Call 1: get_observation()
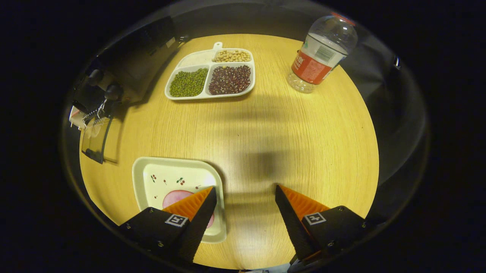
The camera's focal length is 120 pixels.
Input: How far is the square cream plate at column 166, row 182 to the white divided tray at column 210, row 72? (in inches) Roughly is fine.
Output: Approx. 8 in
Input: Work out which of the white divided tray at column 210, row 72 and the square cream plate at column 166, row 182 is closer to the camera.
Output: The square cream plate
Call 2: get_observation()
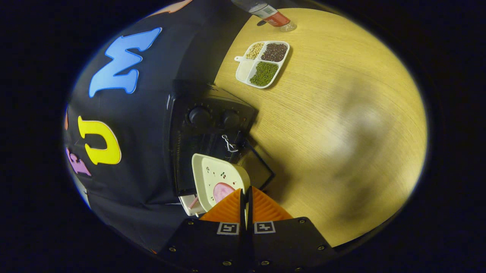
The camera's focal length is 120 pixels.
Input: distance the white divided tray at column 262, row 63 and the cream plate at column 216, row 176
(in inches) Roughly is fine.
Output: Approx. 12 in
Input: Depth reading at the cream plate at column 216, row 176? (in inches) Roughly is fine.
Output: Approx. 8 in
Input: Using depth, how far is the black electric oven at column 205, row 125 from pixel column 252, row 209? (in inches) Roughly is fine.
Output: Approx. 7 in
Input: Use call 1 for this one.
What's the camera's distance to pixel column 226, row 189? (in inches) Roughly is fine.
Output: Approx. 6 in
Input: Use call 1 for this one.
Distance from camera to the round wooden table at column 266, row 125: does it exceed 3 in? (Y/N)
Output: Y
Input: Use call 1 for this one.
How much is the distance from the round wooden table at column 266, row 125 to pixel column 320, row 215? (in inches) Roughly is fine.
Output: Approx. 6 in
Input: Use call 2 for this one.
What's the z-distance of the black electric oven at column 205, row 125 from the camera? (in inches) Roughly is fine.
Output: Approx. 8 in
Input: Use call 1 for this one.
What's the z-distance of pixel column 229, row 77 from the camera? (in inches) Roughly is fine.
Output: Approx. 7 in
